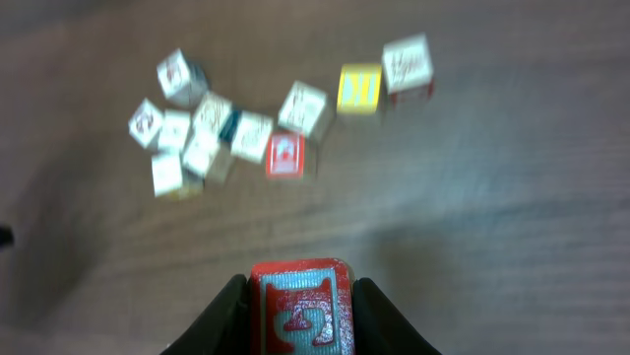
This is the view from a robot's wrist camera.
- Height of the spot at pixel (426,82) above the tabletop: 0.028 m.
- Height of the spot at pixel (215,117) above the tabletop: 0.030 m.
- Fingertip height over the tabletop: 0.146 m.
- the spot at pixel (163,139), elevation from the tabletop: 0.030 m.
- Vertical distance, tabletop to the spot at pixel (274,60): 0.000 m.
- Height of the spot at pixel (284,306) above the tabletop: 0.160 m.
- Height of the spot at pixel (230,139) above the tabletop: 0.025 m.
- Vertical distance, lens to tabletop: 0.240 m.
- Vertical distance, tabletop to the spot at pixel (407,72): 0.029 m.
